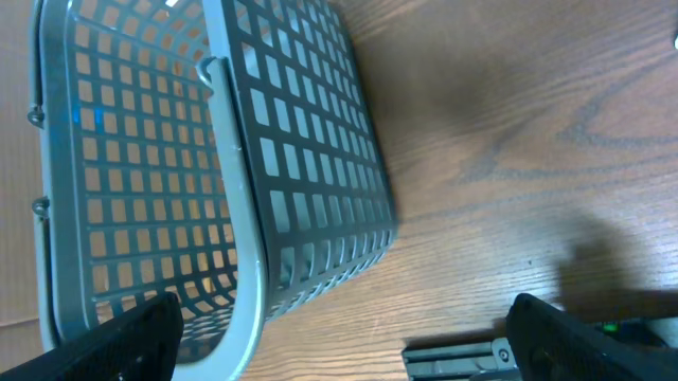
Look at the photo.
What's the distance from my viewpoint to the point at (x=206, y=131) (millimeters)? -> around 452 millimeters
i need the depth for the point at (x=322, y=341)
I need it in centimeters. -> around 47 centimeters
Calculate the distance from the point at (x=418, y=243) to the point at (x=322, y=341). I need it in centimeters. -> around 20 centimeters
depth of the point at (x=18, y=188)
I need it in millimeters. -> around 485 millimeters
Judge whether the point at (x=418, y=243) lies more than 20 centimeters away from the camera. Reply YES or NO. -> YES
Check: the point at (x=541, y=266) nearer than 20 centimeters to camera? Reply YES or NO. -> NO
